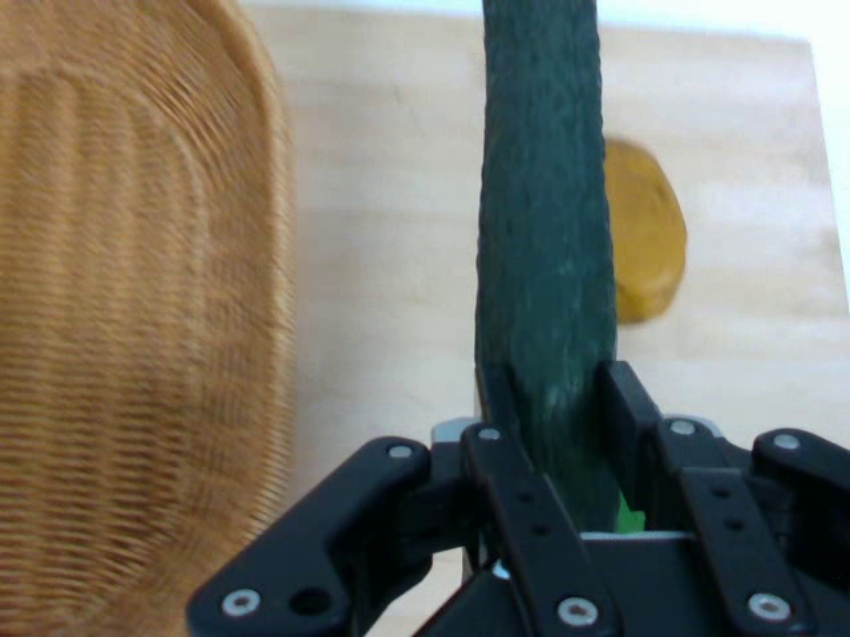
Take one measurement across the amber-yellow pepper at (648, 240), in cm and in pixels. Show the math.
True size: about 7.7 cm
Edges: (640, 146), (656, 317)
Size in the image = sqrt((656 - 640)^2 + (317 - 146)^2) = 172 px
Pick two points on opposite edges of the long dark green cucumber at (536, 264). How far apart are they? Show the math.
True size: about 3.3 cm
Edges: (477, 265), (613, 264)
Size in the image = sqrt((613 - 477)^2 + (265 - 264)^2) = 136 px
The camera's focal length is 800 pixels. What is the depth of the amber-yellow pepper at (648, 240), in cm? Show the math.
Distance from the camera = focal length * true size / size in the image = 800 * 7.7 / 172 = 35.8 cm
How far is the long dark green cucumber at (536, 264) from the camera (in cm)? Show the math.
Distance from the camera = focal length * true size / size in the image = 800 * 3.3 / 136 = 19.4 cm
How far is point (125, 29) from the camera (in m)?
0.39
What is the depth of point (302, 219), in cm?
39.2
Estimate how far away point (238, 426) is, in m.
0.35
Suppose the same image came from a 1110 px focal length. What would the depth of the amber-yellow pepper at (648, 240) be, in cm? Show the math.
Distance from the camera = focal length * true size / size in the image = 1110 * 7.7 / 172 = 49.7 cm
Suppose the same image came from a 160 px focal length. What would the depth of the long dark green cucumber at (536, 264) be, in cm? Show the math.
Distance from the camera = focal length * true size / size in the image = 160 * 3.3 / 136 = 3.9 cm
